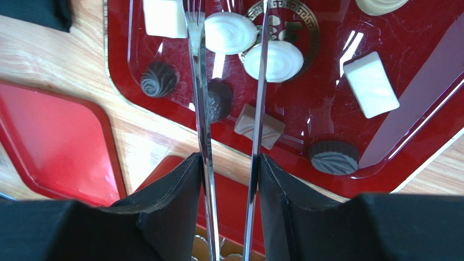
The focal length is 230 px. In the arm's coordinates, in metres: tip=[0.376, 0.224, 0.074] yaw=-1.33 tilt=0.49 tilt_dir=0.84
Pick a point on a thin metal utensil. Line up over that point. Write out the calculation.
Thin metal utensil: at (265, 39)
Going straight down, the gripper lands at: (242, 130)
Gap right in the picture ≈ 0.013 m
Gap up in the picture ≈ 0.066 m
Picture right, in the arm's axes = (cos(yaw), sin(yaw)) = (cos(-1.33), sin(-1.33)) = (0.238, -0.971)
Picture up, in the arm's axes = (-sin(yaw), cos(yaw)) = (0.971, 0.238)
Move = gap right × picture right + gap up × picture up = 0.013 × (0.238, -0.971) + 0.066 × (0.971, 0.238) = (0.067, 0.003) m
New position = tip + move = (0.376, 0.224) + (0.067, 0.003) = (0.443, 0.227) m
Distance to move = √(0.067² + 0.003²) = 0.067 m
Lined up before the move (within 0.02 m)? 0.067 ≥ 0.02, so no
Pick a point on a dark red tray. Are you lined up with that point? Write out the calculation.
Dark red tray: at (414, 35)
Going straight down, the gripper lands at: (242, 130)
Gap right in the picture ≈ 0.097 m
Gap up in the picture ≈ 0.069 m
Picture right, in the arm's axes = (cos(yaw), sin(yaw)) = (cos(-1.33), sin(-1.33)) = (0.238, -0.971)
Picture up, in the arm's axes = (-sin(yaw), cos(yaw)) = (0.971, 0.238)
Move = gap right × picture right + gap up × picture up = 0.097 × (0.238, -0.971) + 0.069 × (0.971, 0.238) = (0.090, -0.078) m
New position = tip + move = (0.376, 0.224) + (0.090, -0.078) = (0.466, 0.146) m
Distance to move = √(0.090² + (-0.078)²) = 0.119 m
Lined up (within 0.02 m)? 0.119 ≥ 0.02, so no
